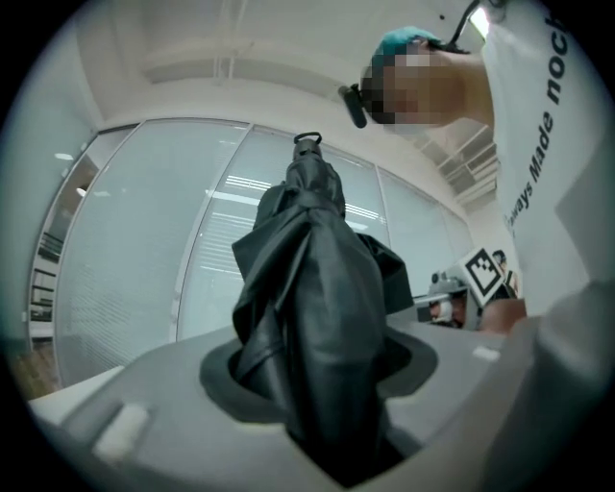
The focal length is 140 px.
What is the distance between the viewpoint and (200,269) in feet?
1.765

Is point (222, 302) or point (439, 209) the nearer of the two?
point (222, 302)

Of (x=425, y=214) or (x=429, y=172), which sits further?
(x=429, y=172)

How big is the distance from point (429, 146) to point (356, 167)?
2138 millimetres

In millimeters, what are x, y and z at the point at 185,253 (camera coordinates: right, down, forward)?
(-550, 34, 524)

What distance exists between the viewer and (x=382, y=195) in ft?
3.691

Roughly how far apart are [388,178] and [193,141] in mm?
1697

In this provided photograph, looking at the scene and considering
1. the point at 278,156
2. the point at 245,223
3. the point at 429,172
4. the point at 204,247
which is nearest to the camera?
the point at 204,247

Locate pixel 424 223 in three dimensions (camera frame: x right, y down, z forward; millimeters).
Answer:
(1157, -227, 1252)

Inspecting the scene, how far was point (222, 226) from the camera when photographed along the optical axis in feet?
2.079

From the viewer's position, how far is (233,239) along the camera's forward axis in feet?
2.075

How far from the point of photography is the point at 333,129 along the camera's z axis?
4.109ft

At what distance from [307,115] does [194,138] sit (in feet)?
3.612

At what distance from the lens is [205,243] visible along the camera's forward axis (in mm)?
579

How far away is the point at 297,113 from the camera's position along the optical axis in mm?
1167

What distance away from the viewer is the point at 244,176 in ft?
2.504

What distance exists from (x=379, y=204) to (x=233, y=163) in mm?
1080

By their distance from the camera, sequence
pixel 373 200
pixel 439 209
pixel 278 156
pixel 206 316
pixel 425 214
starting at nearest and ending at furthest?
1. pixel 206 316
2. pixel 278 156
3. pixel 373 200
4. pixel 425 214
5. pixel 439 209

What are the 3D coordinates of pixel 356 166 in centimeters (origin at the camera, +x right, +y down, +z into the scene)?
(40.7, -69.6, 115.3)

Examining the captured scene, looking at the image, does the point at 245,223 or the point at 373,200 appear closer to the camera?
the point at 245,223

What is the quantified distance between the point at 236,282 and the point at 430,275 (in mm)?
1435

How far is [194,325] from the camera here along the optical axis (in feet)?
1.495

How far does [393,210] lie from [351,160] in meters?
0.573
